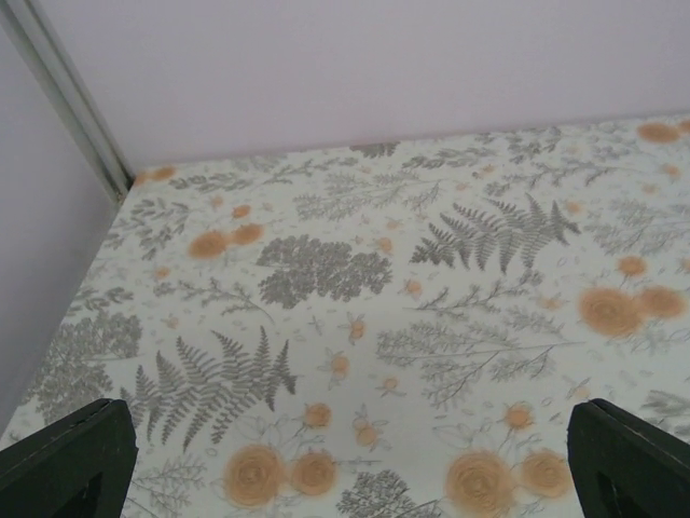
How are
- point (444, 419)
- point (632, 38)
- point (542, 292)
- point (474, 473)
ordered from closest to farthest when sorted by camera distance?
point (474, 473) < point (444, 419) < point (542, 292) < point (632, 38)

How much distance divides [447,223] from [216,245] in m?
0.230

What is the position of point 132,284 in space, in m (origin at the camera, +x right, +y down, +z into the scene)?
(-0.204, 0.024, 0.445)

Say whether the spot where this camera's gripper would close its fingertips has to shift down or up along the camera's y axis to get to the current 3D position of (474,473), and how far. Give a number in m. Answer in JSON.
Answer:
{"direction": "down", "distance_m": 0.101}

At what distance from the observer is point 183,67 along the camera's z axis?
498 millimetres

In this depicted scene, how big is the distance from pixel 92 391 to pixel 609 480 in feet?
1.257

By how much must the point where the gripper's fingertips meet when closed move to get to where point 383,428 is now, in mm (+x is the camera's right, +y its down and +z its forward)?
(25, 82, 224)

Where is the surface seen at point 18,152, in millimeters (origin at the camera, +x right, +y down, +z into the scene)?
(-312, -101, 440)

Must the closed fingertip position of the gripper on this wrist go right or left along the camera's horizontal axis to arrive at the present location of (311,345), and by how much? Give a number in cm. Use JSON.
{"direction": "left", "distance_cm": 2.9}

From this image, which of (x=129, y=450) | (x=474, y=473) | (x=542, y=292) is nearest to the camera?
(x=129, y=450)

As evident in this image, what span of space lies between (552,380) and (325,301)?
186 millimetres

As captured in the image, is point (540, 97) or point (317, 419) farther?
point (540, 97)

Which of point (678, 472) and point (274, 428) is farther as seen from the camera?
point (274, 428)

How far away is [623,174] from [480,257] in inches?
7.35

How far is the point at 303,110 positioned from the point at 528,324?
0.339m

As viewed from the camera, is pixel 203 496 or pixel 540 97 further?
pixel 540 97

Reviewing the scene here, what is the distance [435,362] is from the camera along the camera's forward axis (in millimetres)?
349

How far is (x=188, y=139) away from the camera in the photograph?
22.19 inches

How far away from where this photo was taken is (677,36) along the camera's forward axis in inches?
18.36

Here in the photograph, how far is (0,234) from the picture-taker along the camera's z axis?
1.354ft

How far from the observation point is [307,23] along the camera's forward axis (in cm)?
46.3

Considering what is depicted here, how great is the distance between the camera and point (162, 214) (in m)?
0.515

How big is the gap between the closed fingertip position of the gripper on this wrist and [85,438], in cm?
4.9

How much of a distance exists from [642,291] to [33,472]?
16.24 inches

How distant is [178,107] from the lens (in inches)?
20.96

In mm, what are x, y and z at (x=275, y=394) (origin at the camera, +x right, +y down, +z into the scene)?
(-52, 101, 347)

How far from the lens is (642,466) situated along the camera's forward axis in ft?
0.245
